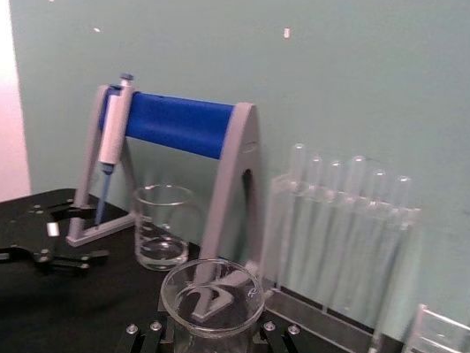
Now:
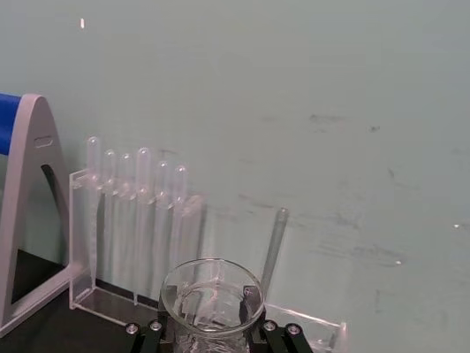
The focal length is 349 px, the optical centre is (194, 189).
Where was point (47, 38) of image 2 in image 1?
[247, 49]
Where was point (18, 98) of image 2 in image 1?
[230, 106]
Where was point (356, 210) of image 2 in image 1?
out of view
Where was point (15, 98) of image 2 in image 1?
[227, 106]
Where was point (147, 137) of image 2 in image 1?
[349, 144]
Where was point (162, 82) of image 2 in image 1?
[374, 88]
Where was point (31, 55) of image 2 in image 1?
[228, 65]
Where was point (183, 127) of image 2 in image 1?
[395, 135]
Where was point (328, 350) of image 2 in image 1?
out of view
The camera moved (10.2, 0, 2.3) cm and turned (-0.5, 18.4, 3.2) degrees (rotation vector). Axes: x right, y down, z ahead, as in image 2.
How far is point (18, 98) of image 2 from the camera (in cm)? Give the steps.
In image 1: (230, 106)
Lens distortion: small
With the camera's turn undone = (230, 106) rotated by (0.5, -18.4, -3.2) degrees = (112, 102)
Shift in x = 112 - 18 = 94 px
Pixels from centre = 112 - 194 = -82 px
Depth = (focal length * move right - pixels from centre * move ahead) / shift = (349 * 10.2 - (-82) * 2.3) / 94 = (3559.8 - (-188.6)) / 94 = 3748.4 / 94 = 39.9 cm
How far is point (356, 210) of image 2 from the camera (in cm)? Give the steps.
In image 1: out of view, so can't triangulate
Estimated depth ≈ 36.0 cm
